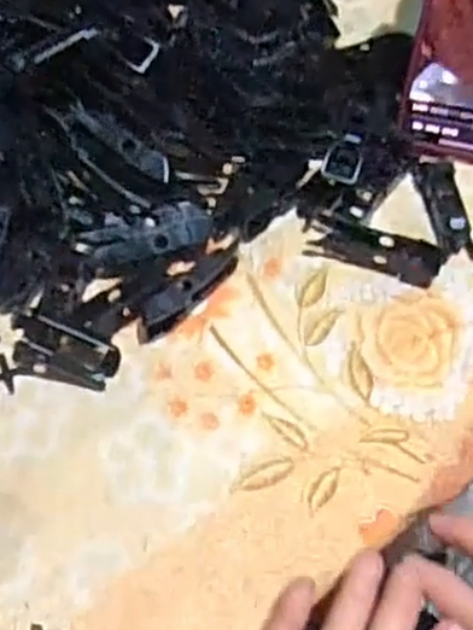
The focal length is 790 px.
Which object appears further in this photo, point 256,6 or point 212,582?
point 256,6

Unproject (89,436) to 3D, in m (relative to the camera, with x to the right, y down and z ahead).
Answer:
(-0.068, 0.056, 0.364)

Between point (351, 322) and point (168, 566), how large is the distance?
148mm

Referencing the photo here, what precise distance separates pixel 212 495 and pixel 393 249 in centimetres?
16.0

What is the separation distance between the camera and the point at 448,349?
38.9cm

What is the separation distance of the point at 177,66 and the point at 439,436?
0.816ft

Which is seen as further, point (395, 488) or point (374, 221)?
point (374, 221)

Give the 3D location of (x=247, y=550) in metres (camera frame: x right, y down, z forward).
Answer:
(0.005, 0.101, 0.331)

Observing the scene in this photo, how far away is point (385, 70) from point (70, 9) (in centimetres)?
18.0

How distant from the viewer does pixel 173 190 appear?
0.417 metres

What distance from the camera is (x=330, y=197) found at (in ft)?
1.413

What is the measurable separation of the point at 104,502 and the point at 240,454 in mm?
65

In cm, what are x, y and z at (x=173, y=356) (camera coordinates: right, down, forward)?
(-3.1, 2.1, 38.8)

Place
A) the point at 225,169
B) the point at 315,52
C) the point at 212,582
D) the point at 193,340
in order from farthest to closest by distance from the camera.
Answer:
the point at 315,52 > the point at 225,169 > the point at 193,340 > the point at 212,582

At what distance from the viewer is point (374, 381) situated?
37.7 centimetres

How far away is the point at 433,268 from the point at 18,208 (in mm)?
213

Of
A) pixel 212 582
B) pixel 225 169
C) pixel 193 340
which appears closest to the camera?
pixel 212 582

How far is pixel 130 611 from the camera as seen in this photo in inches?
12.60

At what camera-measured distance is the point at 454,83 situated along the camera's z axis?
17.34 inches

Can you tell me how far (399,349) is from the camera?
0.388 m

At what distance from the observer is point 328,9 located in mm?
520

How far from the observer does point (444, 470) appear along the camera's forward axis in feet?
1.176

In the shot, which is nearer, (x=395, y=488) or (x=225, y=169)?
(x=395, y=488)
